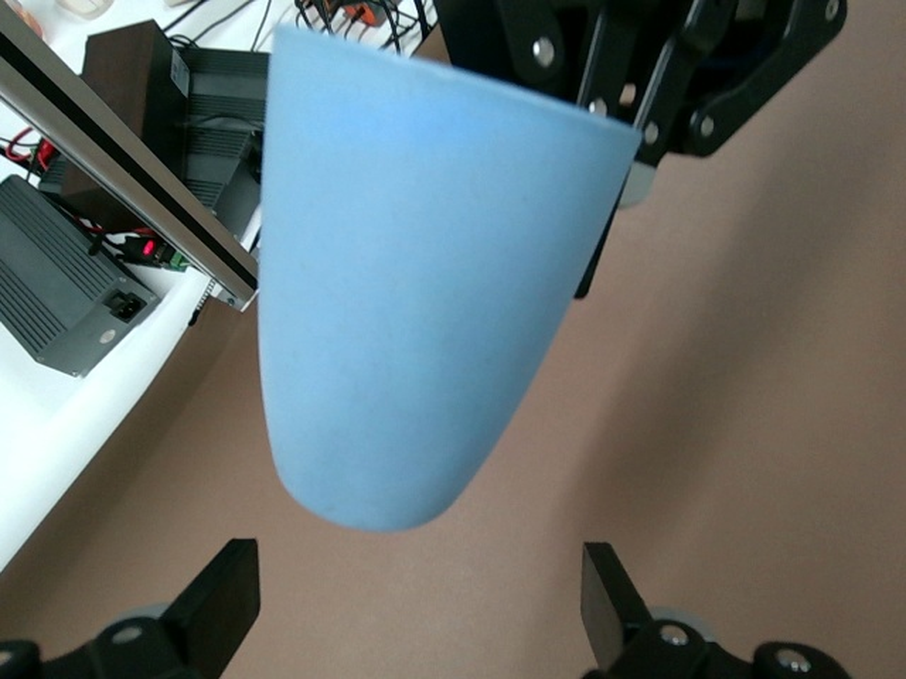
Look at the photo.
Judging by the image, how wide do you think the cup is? Approx. 77 mm
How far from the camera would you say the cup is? Approx. 119 mm
